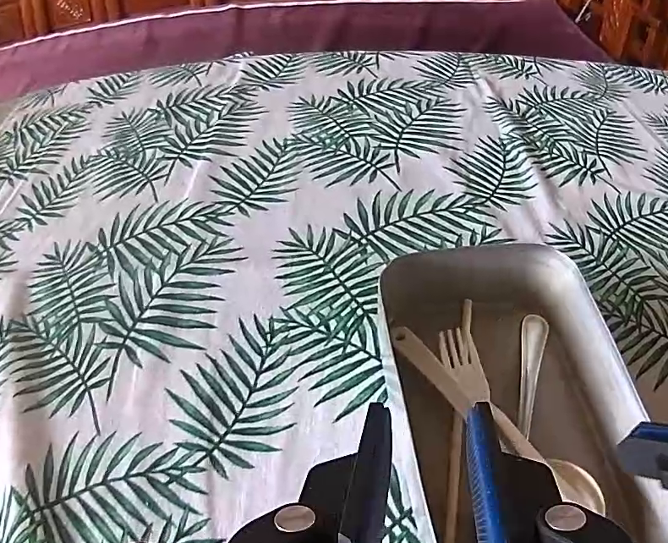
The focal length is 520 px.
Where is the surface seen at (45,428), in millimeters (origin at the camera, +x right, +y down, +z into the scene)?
(-189, 95, 286)

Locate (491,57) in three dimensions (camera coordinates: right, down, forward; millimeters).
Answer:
(195, -281, 613)

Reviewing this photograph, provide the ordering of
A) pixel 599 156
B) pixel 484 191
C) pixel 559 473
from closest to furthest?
pixel 559 473
pixel 484 191
pixel 599 156

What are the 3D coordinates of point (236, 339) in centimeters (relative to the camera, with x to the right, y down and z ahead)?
(-6.4, 4.3, 33.0)

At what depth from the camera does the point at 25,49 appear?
3.438 feet

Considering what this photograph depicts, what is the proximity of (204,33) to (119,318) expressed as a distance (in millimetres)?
826

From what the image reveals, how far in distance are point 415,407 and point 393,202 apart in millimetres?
182

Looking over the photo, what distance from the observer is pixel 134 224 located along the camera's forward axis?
41.0cm

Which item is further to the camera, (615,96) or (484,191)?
(615,96)

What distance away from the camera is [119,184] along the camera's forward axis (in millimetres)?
448

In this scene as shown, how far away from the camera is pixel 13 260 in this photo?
1.284 ft

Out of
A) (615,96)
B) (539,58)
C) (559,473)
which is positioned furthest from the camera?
(539,58)

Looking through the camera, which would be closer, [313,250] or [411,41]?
[313,250]

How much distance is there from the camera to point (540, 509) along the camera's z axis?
0.077 metres

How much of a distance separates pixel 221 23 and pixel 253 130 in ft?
2.165

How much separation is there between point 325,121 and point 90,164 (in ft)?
0.796

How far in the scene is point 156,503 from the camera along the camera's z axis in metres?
0.256

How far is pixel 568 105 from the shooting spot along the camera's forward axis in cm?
53.4

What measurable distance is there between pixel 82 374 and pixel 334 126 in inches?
12.69

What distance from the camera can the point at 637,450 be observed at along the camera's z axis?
166 mm

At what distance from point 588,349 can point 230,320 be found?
0.227 metres

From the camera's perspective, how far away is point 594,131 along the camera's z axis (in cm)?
49.6

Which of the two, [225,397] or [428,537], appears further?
[225,397]
